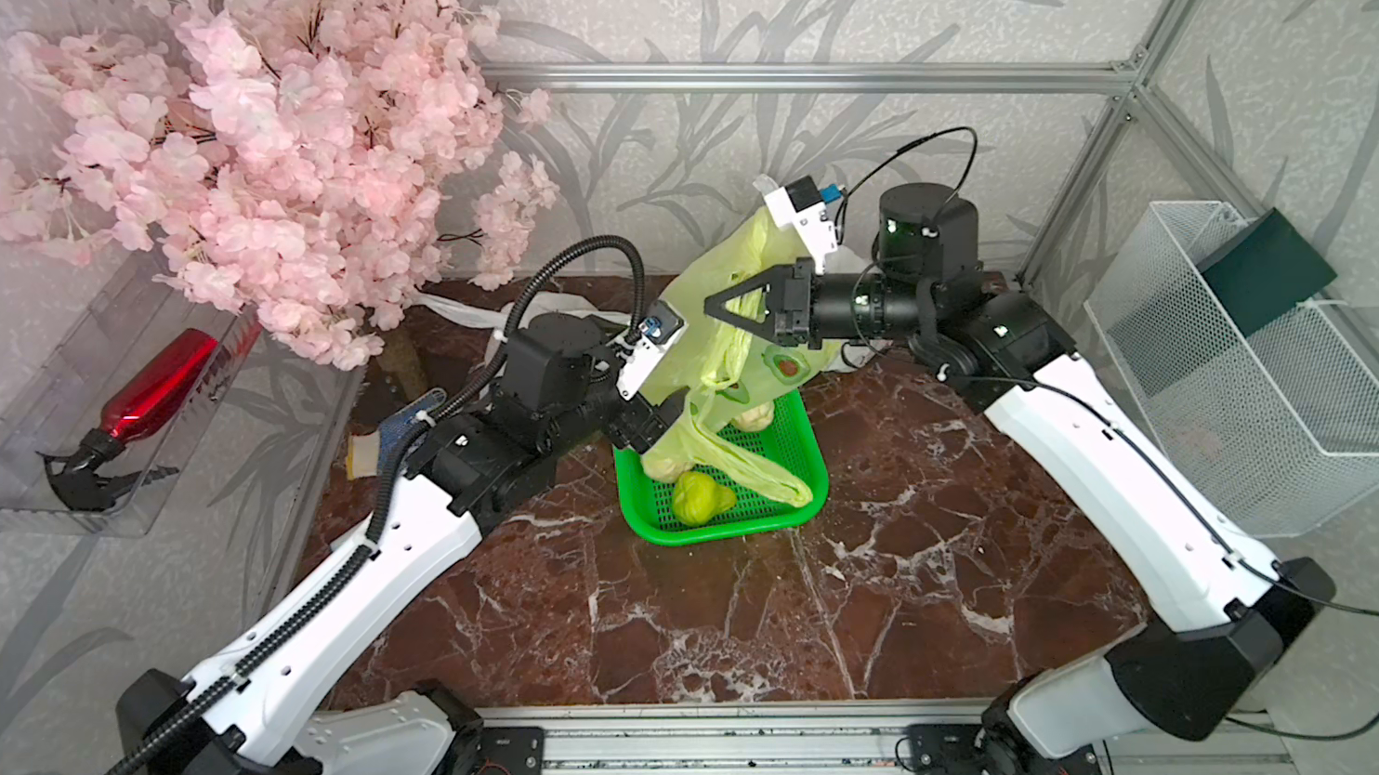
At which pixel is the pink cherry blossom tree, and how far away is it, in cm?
(281, 140), 54.7 cm
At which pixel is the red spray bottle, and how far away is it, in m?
(156, 387), 0.640 m
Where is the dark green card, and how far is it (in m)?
(1269, 268), 0.740 m
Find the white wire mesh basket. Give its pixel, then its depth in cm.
(1287, 416), 61.2 cm
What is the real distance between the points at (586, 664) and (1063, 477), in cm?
59.0
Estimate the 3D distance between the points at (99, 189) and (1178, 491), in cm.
84.5
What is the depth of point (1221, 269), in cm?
76.4
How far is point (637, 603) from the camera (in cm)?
86.9
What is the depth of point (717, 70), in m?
0.97
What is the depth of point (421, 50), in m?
0.71
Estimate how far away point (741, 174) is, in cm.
112.1
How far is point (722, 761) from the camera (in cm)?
76.5
